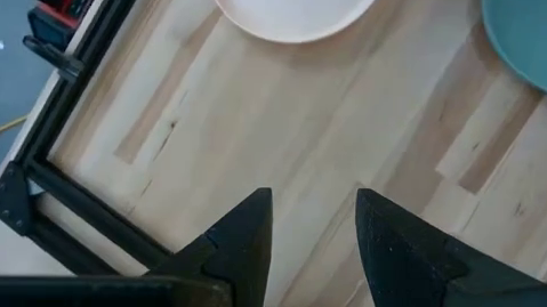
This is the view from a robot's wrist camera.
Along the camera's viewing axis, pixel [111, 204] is 0.42 meters out.
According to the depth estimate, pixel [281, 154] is 0.38 meters from the camera.
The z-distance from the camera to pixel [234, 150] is 0.39 meters.
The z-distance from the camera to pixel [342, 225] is 0.37 meters.
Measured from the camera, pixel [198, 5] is 0.39 meters away.
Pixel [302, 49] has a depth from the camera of 0.37 meters.
